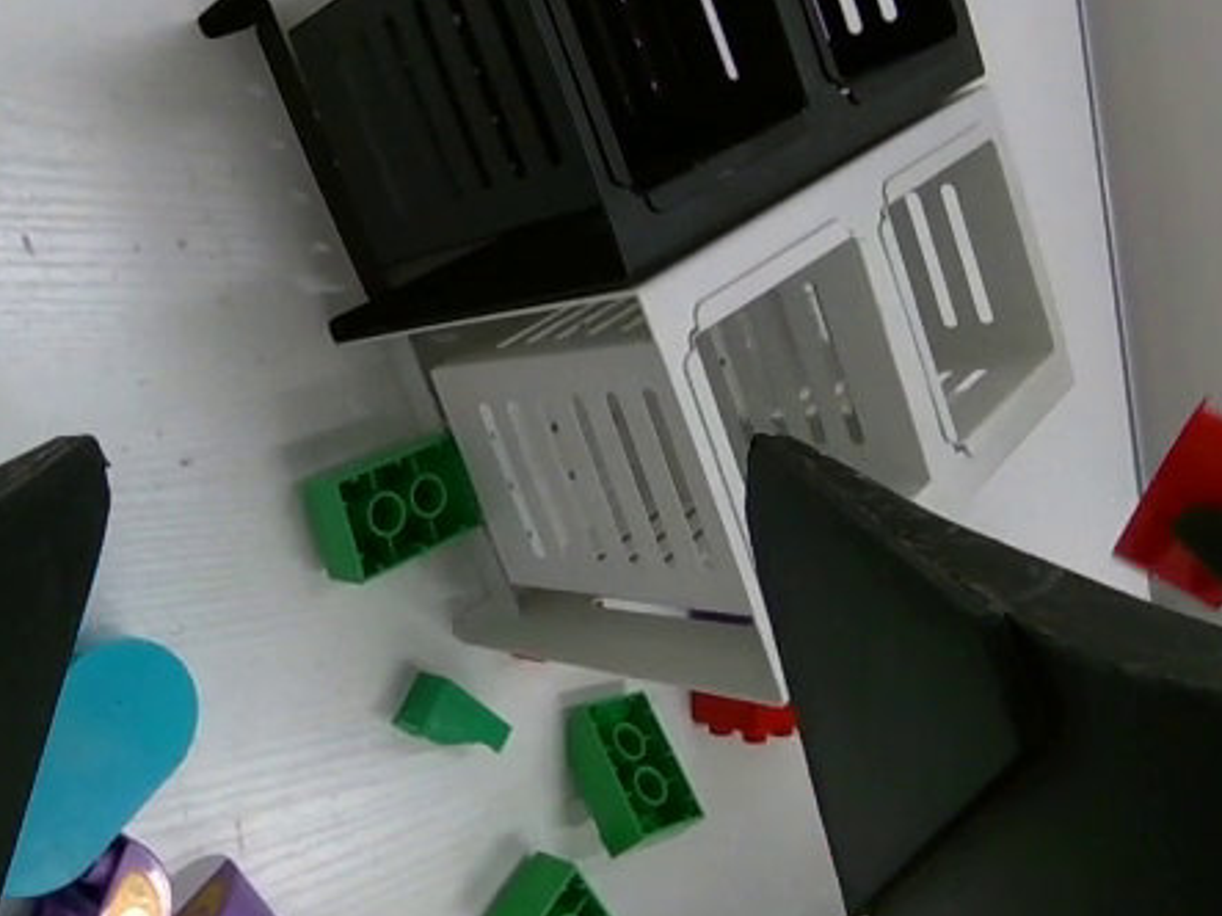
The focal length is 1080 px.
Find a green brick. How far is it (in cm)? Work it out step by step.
Position in the image: (633, 782)
Edges: (579, 791), (672, 749)
Size in the image = √((672 − 579)² + (791 − 749)²) = 102 px
True size ≈ 3.7 cm
Distance = focal length × true size / size in the image = 1080 × 3.7 / 102 = 39.2 cm
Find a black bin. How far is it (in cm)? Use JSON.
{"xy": [638, 6], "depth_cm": 31.2}
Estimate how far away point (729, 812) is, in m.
0.426
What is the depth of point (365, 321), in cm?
33.4
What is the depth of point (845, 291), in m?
0.299
